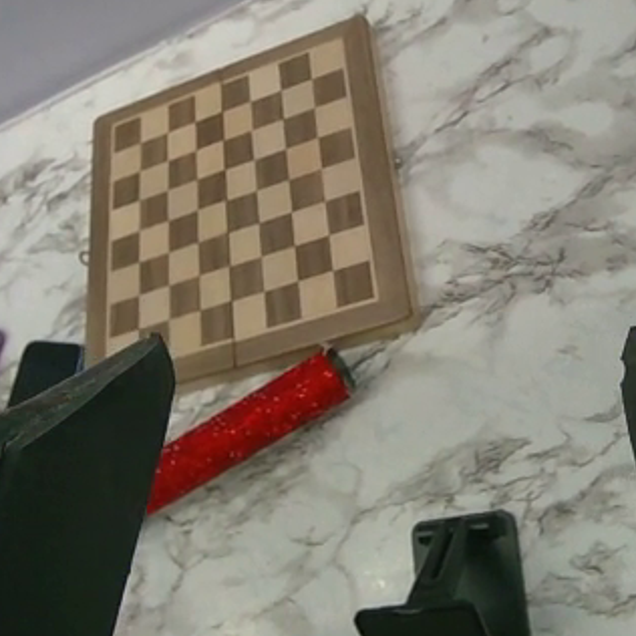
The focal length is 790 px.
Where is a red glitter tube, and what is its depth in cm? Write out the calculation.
Position in the image: (314, 387)
Edges: (228, 407), (255, 452)
Size in the image = sqrt((255 - 228)^2 + (452 - 407)^2) = 52 px
Physical size: about 3.8 cm
Distance from the camera = focal length * physical size / size in the image = 790 * 3.8 / 52 = 57.7 cm
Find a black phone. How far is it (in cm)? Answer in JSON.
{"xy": [51, 363], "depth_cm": 69.1}
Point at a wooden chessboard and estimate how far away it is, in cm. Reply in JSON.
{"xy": [248, 242], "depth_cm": 64.1}
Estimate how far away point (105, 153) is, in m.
0.737
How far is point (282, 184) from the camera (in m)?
0.651
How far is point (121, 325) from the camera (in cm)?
65.3
